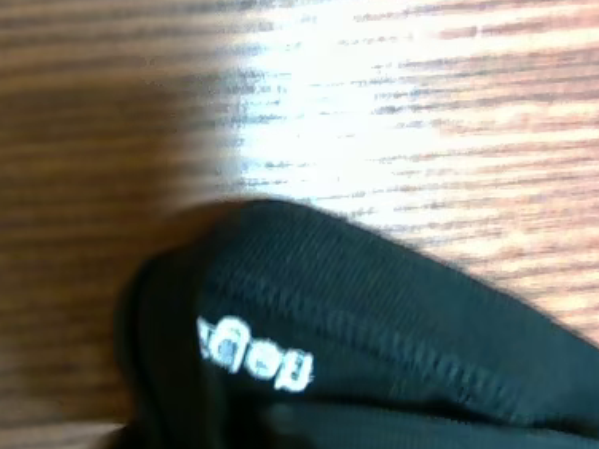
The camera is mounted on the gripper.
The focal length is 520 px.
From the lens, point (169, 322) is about 0.090 meters away.
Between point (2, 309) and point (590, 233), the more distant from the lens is point (590, 233).
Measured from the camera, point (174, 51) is 0.089 meters away.
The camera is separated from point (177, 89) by 0.090 meters.
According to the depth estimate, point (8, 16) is 0.081 meters from the camera.
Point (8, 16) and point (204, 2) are 0.033 meters apart.
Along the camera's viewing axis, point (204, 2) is 0.089 meters out.
